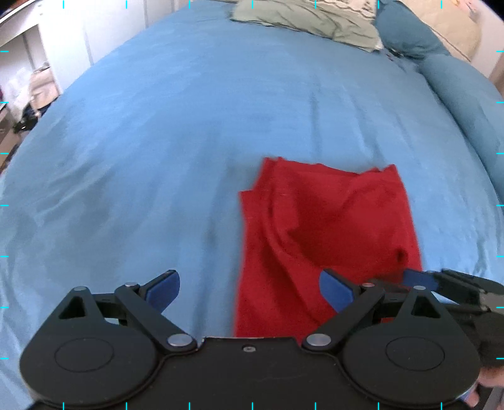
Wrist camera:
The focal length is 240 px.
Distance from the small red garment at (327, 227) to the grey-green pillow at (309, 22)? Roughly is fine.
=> Roughly 90 centimetres
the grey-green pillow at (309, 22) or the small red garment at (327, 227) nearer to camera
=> The small red garment
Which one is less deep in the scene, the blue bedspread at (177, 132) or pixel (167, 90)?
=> The blue bedspread at (177, 132)
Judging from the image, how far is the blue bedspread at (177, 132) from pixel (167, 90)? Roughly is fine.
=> Roughly 14 centimetres
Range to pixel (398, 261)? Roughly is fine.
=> Roughly 25 centimetres
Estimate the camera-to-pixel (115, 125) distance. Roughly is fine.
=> Roughly 32 centimetres
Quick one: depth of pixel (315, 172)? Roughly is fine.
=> Roughly 31 centimetres
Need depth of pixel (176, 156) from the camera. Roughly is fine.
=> Roughly 30 centimetres
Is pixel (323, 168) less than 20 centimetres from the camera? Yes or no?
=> No
